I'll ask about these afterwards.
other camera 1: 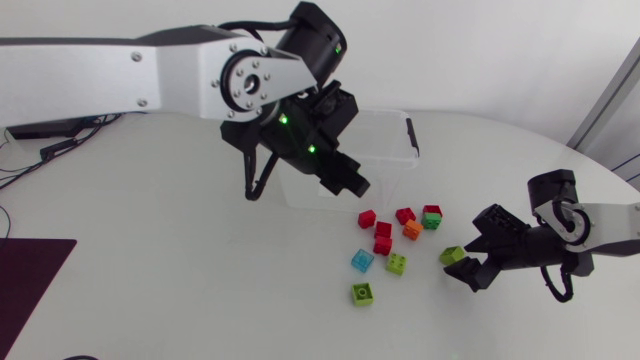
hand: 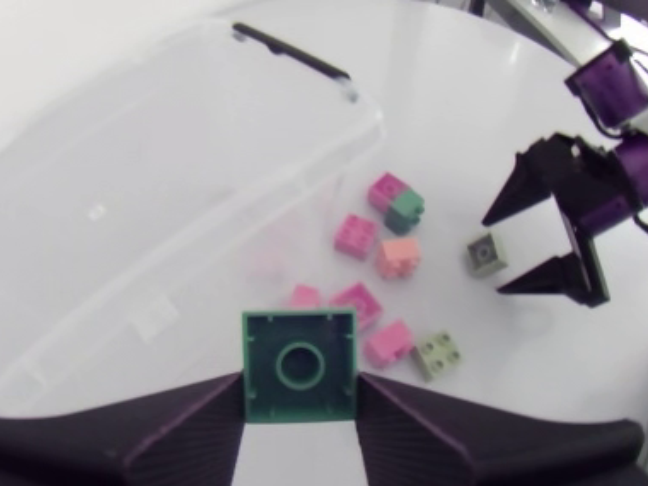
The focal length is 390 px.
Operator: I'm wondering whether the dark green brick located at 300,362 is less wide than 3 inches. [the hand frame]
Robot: Yes.
